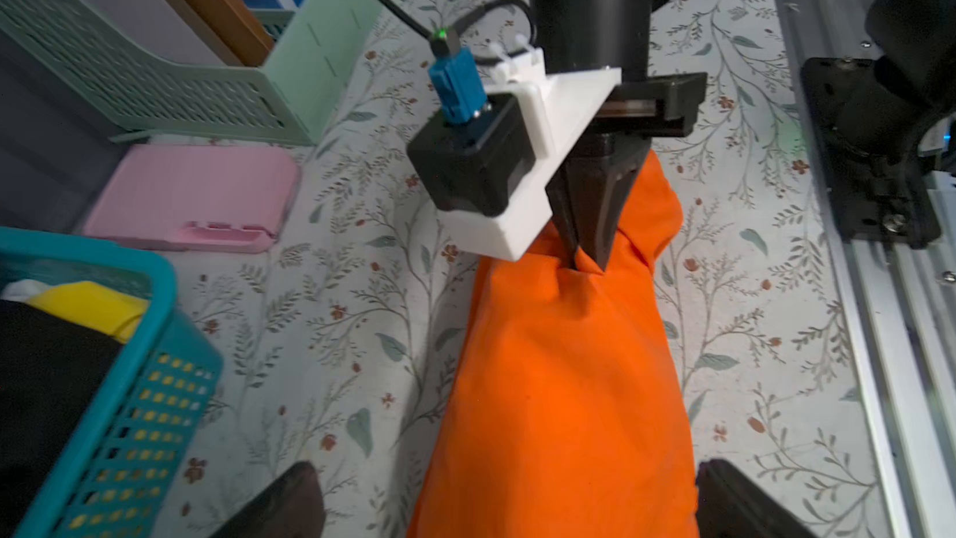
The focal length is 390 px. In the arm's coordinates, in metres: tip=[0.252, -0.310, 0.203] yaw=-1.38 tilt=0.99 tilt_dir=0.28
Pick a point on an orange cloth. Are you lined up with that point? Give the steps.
Orange cloth: at (557, 504)
Where the gripper would land if lowered straight down: (532, 484)
Gap right in the picture ≈ 0.011 m
Gap up in the picture ≈ -0.007 m
Picture right, in the arm's axes = (cos(yaw), sin(yaw)) = (cos(-1.38), sin(-1.38)) = (0.190, -0.982)
Picture up, in the arm's axes = (-sin(yaw), cos(yaw)) = (0.982, 0.190)
Move = gap right × picture right + gap up × picture up = 0.011 × (0.190, -0.982) + (-0.007) × (0.982, 0.190) = (-0.005, -0.012) m
Goal = tip + move = (0.252, -0.310) + (-0.005, -0.012) = (0.247, -0.322) m
Distance to move = √((-0.005)² + (-0.012)²) = 0.013 m
Lined up (within 0.02 m)? 0.013 < 0.02, so yes
